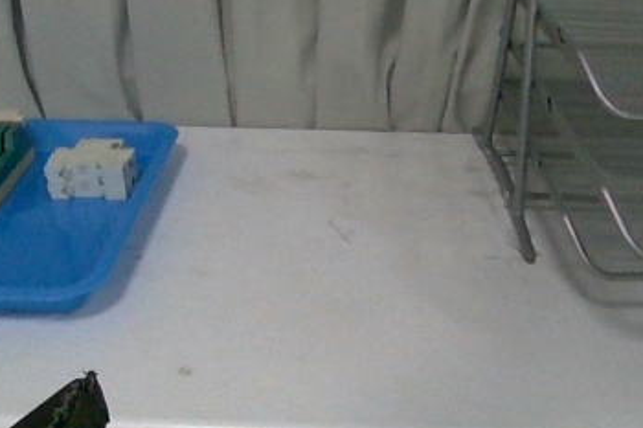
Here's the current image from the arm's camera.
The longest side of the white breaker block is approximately eight centimetres.
